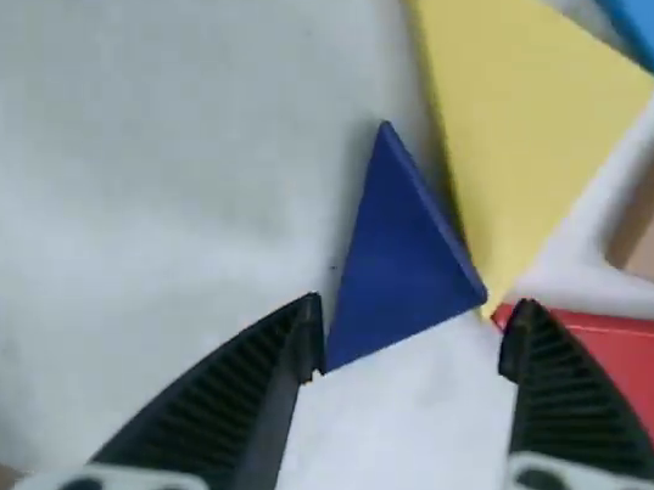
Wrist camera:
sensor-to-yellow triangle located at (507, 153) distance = 0.12 m
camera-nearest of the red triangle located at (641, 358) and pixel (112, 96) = pixel (112, 96)
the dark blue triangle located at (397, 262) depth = 0.13 m
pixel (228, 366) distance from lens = 0.10 m
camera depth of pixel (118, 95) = 0.12 m
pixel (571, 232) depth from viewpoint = 0.14 m
